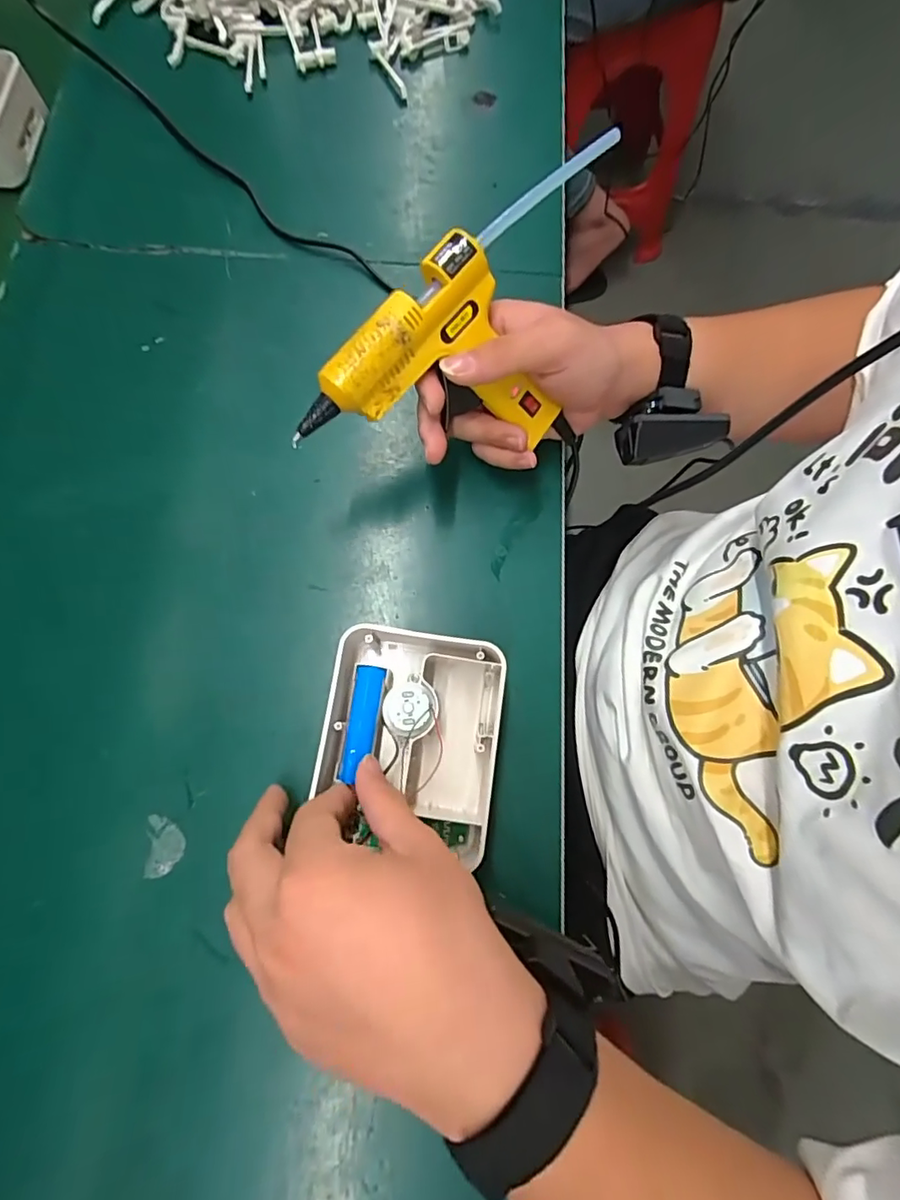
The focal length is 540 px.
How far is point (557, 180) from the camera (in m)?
0.316
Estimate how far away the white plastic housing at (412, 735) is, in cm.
32.0
